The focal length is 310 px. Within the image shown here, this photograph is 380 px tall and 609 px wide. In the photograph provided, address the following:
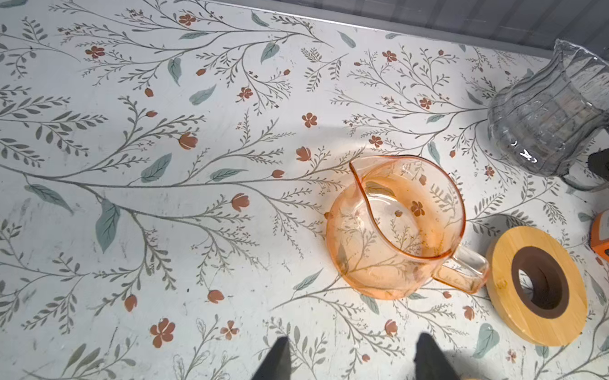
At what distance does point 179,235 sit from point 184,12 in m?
0.241

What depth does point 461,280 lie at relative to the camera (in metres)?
0.236

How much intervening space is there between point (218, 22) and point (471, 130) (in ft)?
1.048

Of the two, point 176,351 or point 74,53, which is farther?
point 74,53

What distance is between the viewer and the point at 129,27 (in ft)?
1.133

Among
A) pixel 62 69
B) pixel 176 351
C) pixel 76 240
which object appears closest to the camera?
pixel 176 351

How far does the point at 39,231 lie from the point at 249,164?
157 millimetres

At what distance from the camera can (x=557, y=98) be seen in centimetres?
24.6

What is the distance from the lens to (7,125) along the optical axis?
0.292m

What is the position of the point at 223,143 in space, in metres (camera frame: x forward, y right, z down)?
(0.305, -0.074, -0.041)

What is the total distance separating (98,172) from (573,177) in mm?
506

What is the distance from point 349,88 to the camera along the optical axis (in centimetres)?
34.8

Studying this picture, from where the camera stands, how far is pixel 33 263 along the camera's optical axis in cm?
25.5

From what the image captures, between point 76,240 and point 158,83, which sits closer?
point 76,240

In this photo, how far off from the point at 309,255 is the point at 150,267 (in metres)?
0.123

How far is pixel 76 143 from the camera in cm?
29.2

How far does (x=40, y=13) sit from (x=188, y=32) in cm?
13.1

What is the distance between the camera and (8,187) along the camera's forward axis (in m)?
0.274

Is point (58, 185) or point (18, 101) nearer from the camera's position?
point (58, 185)

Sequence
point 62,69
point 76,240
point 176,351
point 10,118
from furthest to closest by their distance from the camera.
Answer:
point 62,69 > point 10,118 > point 76,240 > point 176,351

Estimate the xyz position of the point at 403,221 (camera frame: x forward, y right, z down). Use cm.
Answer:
(29.2, 10.0, 2.9)

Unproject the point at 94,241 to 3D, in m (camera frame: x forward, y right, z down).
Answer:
(0.264, -0.157, 0.036)

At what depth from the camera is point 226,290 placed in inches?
10.12
